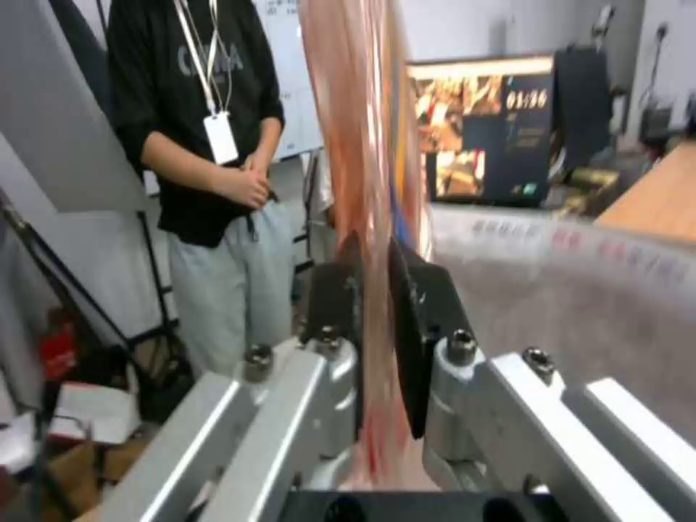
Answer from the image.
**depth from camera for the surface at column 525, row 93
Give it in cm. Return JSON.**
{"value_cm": 116.2}

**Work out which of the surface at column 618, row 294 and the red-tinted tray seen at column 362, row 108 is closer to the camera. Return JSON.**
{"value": "red-tinted tray seen at column 362, row 108"}

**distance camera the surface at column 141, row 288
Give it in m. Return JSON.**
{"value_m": 2.400}

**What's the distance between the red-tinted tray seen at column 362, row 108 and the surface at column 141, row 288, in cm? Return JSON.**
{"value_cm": 268.4}

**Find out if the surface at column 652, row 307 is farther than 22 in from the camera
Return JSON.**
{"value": false}

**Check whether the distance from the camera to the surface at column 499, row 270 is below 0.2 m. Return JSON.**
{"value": false}

